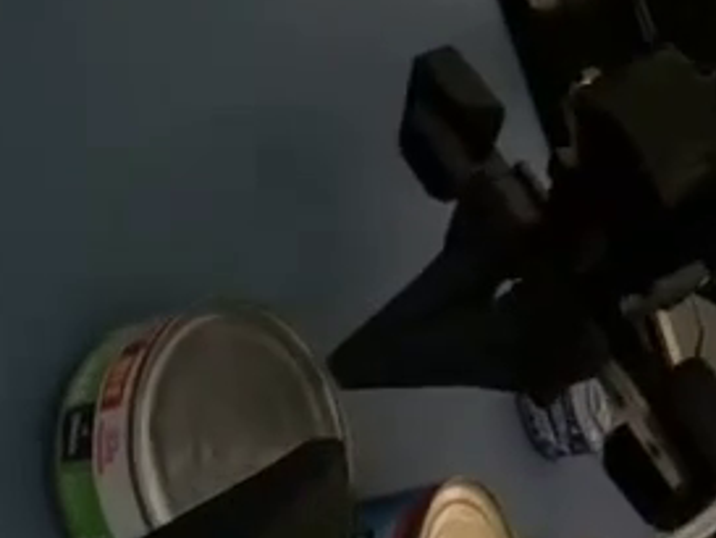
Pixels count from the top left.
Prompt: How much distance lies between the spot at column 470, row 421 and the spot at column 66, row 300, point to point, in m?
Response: About 0.230 m.

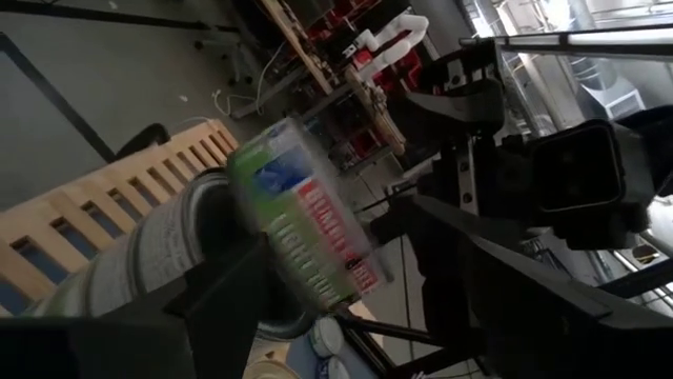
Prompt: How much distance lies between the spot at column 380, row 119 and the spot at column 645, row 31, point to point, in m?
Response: About 1.557 m.

